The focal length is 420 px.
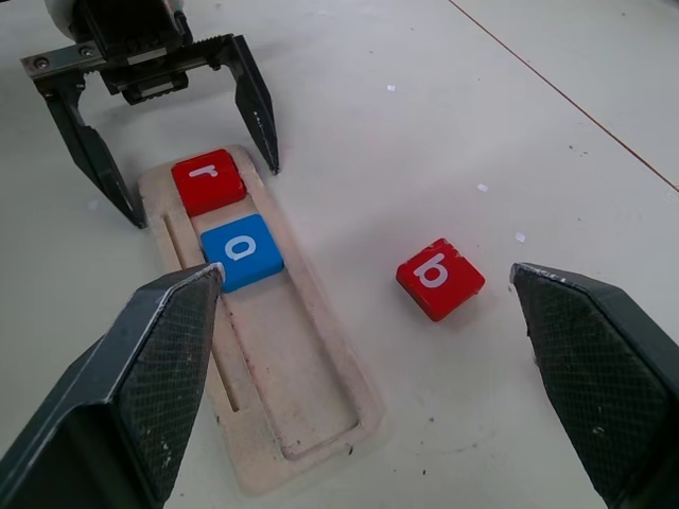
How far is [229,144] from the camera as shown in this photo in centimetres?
21.5

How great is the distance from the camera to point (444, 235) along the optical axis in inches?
7.21

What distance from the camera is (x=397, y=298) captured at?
0.169m

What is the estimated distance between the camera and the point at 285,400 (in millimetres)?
148

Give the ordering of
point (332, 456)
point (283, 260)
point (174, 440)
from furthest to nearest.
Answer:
1. point (283, 260)
2. point (332, 456)
3. point (174, 440)

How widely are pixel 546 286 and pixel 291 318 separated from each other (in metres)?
0.102

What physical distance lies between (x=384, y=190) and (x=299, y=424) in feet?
0.362

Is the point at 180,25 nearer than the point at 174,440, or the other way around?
the point at 174,440

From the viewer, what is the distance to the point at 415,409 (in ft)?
0.482

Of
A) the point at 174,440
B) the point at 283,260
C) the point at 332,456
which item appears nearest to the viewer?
the point at 174,440

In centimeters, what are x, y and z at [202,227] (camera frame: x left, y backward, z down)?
(6.0, -19.0, -1.2)

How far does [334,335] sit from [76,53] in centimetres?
15.6

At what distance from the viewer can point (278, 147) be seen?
20.9 centimetres

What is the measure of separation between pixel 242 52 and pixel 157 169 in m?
0.071

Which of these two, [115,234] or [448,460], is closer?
[448,460]

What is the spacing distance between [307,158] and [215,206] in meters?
0.050

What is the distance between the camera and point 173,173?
197mm

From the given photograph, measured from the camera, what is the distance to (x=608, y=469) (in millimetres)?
66

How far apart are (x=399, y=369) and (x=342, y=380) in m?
0.021

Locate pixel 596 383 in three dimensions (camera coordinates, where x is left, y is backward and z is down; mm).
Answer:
(-44, -70, 22)

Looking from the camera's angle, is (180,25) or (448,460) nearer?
(448,460)

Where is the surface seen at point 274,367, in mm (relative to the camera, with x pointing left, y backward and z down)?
(22, -155, 42)

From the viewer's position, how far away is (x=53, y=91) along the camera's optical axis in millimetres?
171
